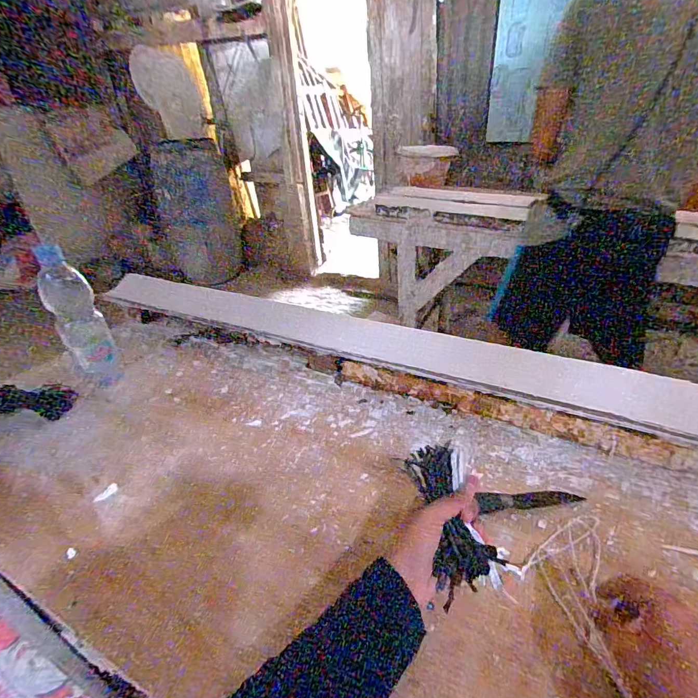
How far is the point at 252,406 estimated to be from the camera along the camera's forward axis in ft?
2.155

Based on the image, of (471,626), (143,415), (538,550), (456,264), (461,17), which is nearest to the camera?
(471,626)

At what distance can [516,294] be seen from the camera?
1387 millimetres

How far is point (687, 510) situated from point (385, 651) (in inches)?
15.19

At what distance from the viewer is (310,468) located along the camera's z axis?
0.543m

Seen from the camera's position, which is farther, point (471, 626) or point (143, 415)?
point (143, 415)

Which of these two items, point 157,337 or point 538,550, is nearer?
point 538,550

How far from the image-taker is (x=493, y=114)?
220.2cm

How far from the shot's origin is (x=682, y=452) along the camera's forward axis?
477 mm

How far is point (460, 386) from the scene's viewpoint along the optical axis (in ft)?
1.953

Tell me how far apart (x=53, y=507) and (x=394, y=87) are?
2.451 metres

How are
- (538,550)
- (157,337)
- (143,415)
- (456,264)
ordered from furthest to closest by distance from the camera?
(456,264), (157,337), (143,415), (538,550)

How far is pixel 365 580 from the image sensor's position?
0.361 m

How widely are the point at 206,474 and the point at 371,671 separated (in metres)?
0.311

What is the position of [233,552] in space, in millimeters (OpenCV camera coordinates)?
(-128, 227, 456)

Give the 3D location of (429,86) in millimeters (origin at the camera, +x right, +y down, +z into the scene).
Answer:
(418, -1348, 2114)

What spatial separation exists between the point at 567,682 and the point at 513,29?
8.225ft

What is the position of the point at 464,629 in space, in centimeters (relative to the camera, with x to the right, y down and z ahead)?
(10.7, 25.9, 36.6)

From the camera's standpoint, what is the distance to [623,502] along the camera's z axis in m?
0.468

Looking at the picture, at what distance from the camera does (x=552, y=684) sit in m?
0.329

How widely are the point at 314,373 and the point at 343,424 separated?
0.139 meters

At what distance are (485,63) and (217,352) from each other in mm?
2178

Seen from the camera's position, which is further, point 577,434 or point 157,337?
point 157,337
